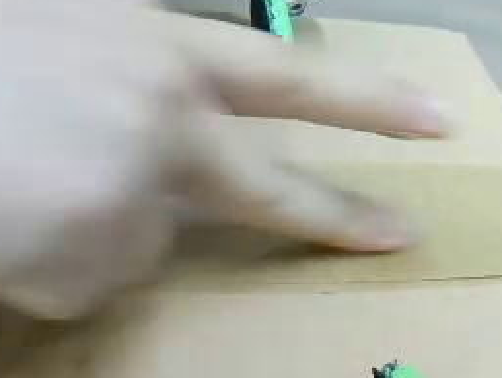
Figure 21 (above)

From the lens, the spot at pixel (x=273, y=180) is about 7 inches away.
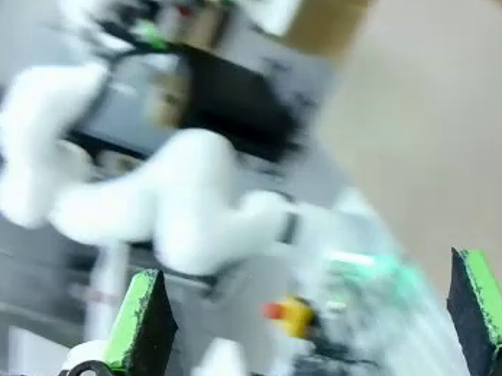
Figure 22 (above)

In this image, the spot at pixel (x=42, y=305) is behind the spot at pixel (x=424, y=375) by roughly 110 inches.
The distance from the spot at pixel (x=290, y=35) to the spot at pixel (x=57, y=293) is 102 inches.
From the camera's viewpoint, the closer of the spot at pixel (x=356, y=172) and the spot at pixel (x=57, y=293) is the spot at pixel (x=356, y=172).
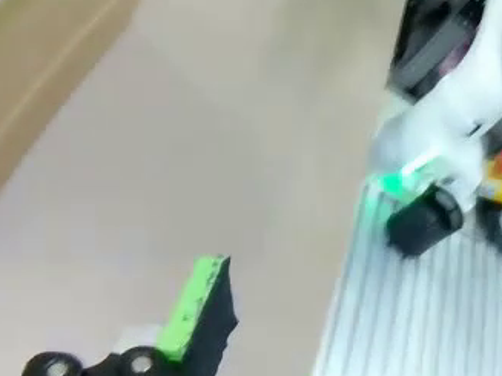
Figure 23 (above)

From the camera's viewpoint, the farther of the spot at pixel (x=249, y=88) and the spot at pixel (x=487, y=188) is the spot at pixel (x=487, y=188).
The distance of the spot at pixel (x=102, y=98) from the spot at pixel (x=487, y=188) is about 27 inches.
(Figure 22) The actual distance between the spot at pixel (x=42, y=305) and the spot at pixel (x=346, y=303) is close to 125 inches.
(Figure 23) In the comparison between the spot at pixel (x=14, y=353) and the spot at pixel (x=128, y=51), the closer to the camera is the spot at pixel (x=14, y=353).
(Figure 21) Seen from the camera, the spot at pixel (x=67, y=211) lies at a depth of 5 inches.
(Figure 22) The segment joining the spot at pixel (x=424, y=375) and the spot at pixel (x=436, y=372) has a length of 1 inch.
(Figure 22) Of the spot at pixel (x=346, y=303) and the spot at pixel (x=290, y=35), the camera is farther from the spot at pixel (x=290, y=35).
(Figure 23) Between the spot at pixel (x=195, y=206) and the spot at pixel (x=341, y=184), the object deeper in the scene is the spot at pixel (x=341, y=184).
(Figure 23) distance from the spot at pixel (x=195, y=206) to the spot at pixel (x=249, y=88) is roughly 7 inches
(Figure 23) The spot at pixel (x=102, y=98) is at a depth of 23 inches.
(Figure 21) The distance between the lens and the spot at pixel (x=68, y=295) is 6 inches.
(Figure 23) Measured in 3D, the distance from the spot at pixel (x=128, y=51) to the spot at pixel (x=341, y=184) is 12 inches.
